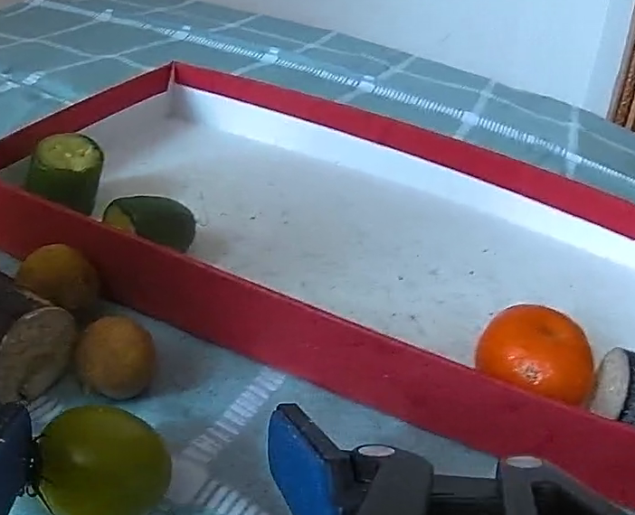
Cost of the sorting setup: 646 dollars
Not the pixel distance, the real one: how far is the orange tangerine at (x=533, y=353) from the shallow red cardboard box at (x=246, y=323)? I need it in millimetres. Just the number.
100
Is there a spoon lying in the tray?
No, there is no spoon in the tray.
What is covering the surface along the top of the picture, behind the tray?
It is a teal tablecloth with a white checked pattern.
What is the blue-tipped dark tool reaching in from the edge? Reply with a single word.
Gripper
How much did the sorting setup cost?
The sorting setup cost 646 dollars.
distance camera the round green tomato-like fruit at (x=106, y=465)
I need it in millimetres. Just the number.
150
